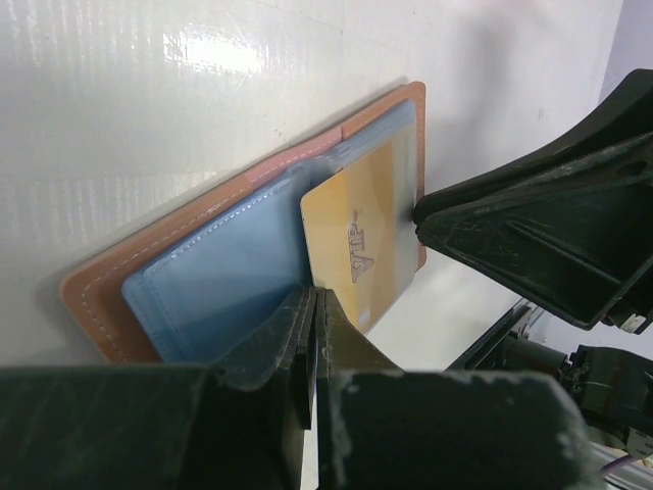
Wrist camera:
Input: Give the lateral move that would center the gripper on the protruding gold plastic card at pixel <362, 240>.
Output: 0.7 in to the right.
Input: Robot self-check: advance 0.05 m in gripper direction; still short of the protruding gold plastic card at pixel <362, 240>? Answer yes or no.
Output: No.
